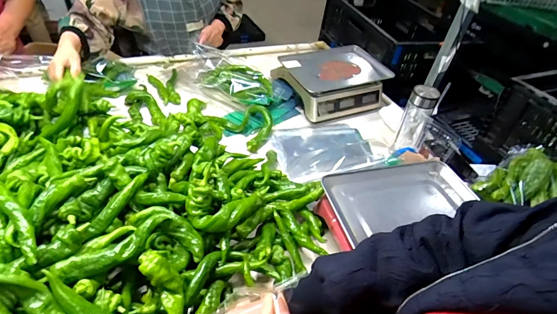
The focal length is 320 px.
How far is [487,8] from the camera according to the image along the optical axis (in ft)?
3.851

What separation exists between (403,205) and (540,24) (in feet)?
3.051

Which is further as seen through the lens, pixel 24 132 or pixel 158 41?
pixel 158 41

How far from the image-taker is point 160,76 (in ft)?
3.713

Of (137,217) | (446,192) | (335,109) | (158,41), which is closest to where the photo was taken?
(137,217)

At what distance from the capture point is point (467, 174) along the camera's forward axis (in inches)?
40.41

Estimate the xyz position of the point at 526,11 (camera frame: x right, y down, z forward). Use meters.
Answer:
(0.872, -0.509, 1.139)

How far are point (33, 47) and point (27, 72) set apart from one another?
1409 millimetres

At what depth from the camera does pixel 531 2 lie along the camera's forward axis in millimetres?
1165

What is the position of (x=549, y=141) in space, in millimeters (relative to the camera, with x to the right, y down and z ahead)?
(646, -37, 772)

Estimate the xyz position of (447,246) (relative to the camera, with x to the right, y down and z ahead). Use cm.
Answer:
(20.1, 10.6, 38.4)

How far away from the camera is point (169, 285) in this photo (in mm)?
499

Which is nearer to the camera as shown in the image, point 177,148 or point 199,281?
point 199,281

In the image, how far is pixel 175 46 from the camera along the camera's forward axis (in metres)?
1.155

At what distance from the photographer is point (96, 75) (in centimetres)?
97.3

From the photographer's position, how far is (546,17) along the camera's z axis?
3.602ft

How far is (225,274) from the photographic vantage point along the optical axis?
57.2 cm

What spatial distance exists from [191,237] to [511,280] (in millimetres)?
460

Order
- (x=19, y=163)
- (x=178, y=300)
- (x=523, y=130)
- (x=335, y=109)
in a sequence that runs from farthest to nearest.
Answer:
(x=335, y=109)
(x=523, y=130)
(x=19, y=163)
(x=178, y=300)

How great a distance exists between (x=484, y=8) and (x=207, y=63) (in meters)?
1.018

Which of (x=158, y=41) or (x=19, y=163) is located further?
(x=158, y=41)

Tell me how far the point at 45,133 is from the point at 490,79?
1.445 metres

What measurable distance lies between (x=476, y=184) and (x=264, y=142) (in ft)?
1.725
